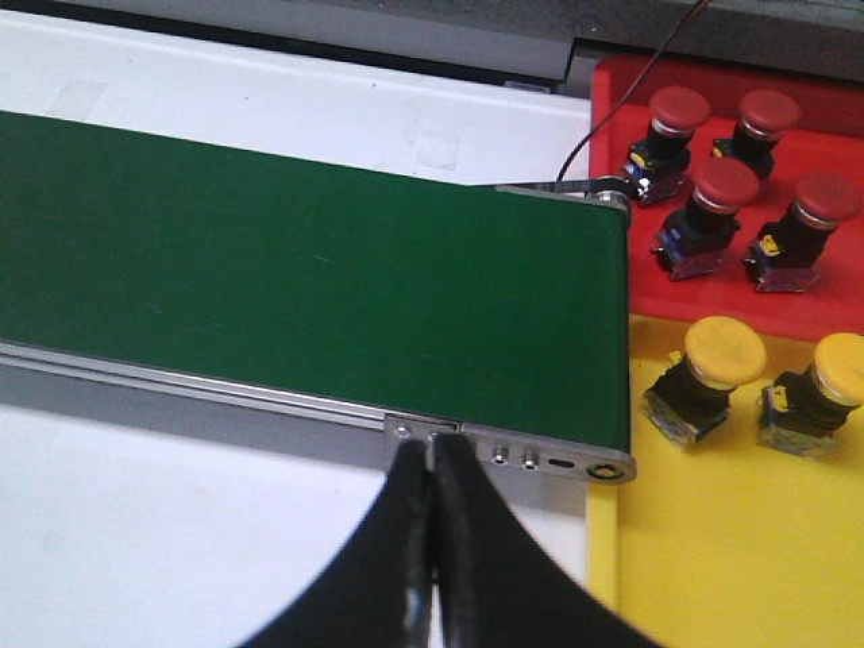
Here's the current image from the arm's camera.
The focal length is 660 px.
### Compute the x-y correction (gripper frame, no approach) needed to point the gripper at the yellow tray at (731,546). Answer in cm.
To center the yellow tray at (731,546) on the tool axis, the gripper moves 15.0 cm right and 15.7 cm down.

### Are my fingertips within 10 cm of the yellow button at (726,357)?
No

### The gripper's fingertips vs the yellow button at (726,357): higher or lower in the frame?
The gripper's fingertips are lower in the frame.

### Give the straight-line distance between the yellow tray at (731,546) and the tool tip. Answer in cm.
About 27.6 cm straight-line.

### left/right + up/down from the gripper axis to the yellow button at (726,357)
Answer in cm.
The gripper should go 13.9 cm right and 6.0 cm down.

